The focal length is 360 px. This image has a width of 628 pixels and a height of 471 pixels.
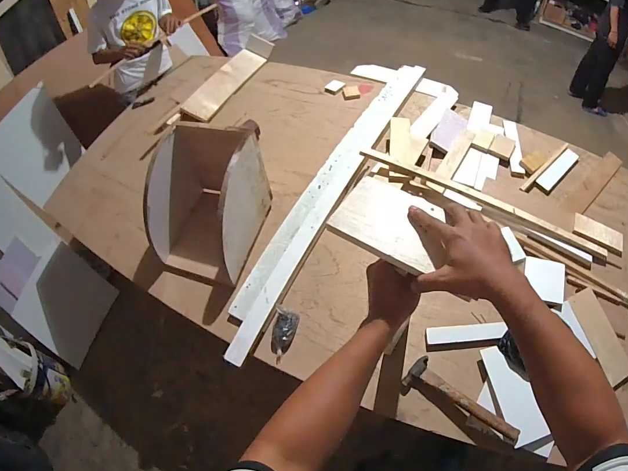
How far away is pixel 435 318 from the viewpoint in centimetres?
88.3

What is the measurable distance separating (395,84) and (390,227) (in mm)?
1126

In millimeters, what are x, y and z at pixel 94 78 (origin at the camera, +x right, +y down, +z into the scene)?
(-1298, -857, 1588)

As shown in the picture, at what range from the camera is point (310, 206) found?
1.090m

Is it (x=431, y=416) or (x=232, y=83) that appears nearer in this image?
(x=431, y=416)

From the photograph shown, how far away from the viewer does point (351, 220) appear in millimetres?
512

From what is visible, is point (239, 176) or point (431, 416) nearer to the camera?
point (431, 416)

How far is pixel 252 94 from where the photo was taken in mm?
1488

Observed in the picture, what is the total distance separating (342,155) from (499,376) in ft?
2.801

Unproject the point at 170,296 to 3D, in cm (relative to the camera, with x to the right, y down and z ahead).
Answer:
(-44.4, 17.7, 101.5)

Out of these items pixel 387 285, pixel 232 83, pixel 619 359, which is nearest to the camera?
pixel 387 285

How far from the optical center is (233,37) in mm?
2721

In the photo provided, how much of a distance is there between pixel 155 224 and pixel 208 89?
30.35 inches

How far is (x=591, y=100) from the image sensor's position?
2.283m

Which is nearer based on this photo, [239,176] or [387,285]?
[387,285]

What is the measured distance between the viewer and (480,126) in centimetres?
120.9

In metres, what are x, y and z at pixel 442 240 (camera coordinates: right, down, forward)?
(0.162, 0.006, 0.432)

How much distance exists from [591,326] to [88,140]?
255.8 cm

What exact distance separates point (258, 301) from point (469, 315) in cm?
57.0

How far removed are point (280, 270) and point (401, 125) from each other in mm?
650

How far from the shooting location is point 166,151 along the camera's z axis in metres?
0.945

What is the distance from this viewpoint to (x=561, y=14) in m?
2.973

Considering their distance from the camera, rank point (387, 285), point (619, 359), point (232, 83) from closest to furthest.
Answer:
1. point (387, 285)
2. point (619, 359)
3. point (232, 83)
